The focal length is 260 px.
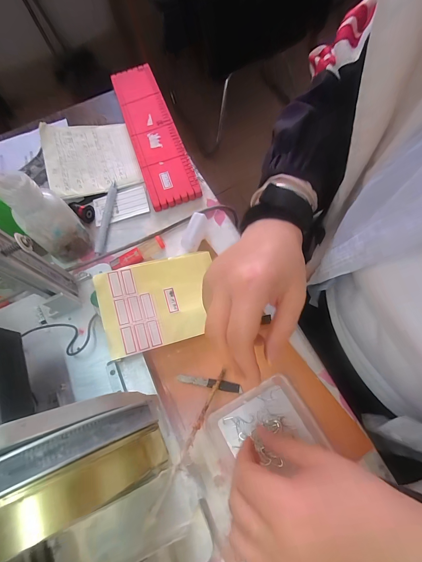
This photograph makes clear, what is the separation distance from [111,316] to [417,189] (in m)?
0.302

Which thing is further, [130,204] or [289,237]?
[130,204]

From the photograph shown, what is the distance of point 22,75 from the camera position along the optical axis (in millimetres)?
1456

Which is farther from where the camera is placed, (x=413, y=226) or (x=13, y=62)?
(x=13, y=62)

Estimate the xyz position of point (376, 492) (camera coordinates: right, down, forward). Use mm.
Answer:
(120, 153, 184)

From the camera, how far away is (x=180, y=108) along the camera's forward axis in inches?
53.37

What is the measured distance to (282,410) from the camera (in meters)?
0.296

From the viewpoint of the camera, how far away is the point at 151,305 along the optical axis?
325 millimetres

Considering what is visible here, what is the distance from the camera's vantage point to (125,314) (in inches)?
12.32

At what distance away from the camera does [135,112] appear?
49.0cm

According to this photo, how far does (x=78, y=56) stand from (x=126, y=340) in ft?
6.280

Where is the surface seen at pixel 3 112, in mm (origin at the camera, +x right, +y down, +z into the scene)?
(-1189, -963, 1549)

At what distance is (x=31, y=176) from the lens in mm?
447

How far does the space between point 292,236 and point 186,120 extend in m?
1.409

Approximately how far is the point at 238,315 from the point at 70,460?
12.6 cm

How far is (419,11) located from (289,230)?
0.480ft

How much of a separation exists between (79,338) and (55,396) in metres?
0.070

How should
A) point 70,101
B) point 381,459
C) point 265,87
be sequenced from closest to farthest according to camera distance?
1. point 381,459
2. point 265,87
3. point 70,101

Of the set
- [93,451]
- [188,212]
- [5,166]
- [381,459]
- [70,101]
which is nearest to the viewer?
[93,451]

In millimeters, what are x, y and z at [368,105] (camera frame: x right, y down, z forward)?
(114, -126, 191)

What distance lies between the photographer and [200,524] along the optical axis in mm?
251

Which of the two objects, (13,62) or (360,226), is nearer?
(360,226)

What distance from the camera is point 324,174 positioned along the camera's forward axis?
0.274 m
